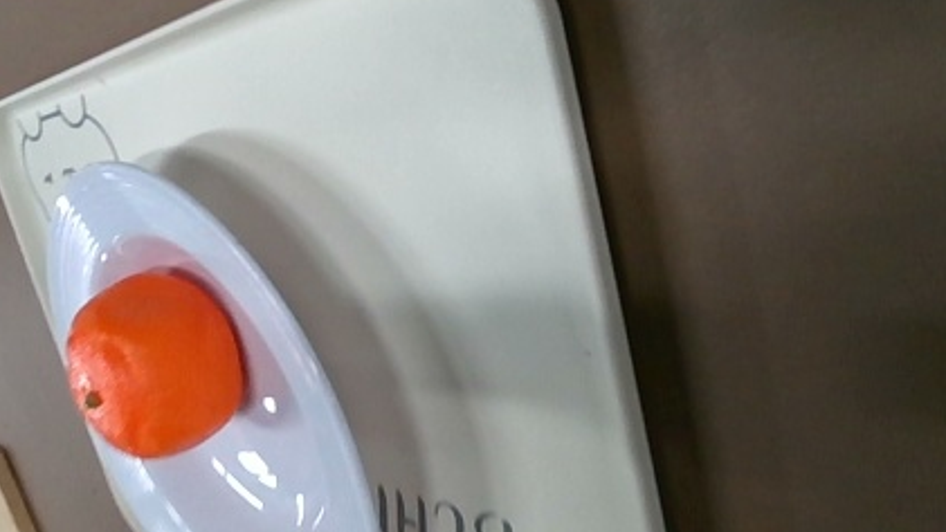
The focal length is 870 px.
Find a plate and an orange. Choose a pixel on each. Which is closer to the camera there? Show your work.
Plate: at (259, 517), depth ≈ 41.1 cm
Orange: at (156, 360), depth ≈ 33.0 cm
Compare the depths: 33.0 < 41.1
Answer: orange
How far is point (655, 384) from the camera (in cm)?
22.2
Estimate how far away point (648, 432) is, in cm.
22.9
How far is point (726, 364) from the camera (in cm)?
20.4
